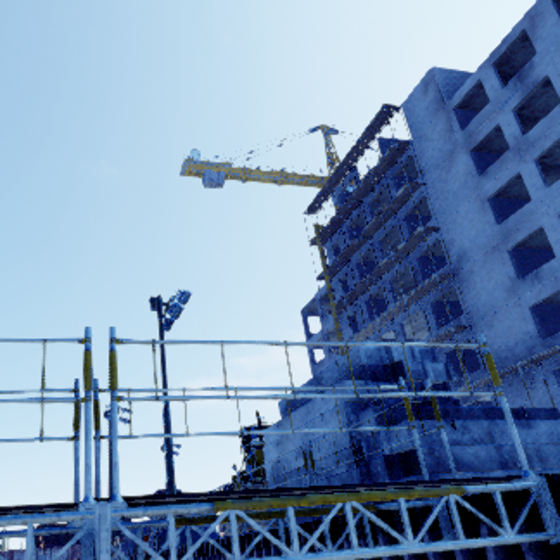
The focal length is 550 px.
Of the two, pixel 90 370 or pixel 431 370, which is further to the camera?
pixel 431 370

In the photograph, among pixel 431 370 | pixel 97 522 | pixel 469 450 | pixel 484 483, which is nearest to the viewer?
pixel 97 522

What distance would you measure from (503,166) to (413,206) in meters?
9.20

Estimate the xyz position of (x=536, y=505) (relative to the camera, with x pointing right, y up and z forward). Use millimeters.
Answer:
(2379, -2180, 5736)

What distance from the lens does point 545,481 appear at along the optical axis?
546 centimetres

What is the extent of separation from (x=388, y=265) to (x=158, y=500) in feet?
148

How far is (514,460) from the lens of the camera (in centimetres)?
894

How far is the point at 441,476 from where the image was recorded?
819 centimetres

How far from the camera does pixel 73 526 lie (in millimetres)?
4855

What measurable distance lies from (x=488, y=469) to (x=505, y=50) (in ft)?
122

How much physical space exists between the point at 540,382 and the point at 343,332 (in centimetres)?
2257

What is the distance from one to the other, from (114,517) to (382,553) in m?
2.17

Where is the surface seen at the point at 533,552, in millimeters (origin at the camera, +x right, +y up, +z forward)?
(2305, -2579, 5613)

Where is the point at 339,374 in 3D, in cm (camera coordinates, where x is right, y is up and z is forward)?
(109, -194, 1156)

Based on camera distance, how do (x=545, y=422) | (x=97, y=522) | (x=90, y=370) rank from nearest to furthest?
(x=97, y=522), (x=90, y=370), (x=545, y=422)

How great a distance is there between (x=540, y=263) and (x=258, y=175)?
46.1 metres

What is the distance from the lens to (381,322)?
47.2m

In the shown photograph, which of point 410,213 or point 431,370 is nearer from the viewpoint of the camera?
point 431,370

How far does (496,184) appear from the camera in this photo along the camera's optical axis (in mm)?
39385

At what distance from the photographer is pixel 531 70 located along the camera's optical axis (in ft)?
123

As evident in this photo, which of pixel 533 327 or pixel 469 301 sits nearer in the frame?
pixel 533 327

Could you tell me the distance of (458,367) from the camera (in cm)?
4339

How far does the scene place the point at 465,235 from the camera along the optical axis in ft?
137
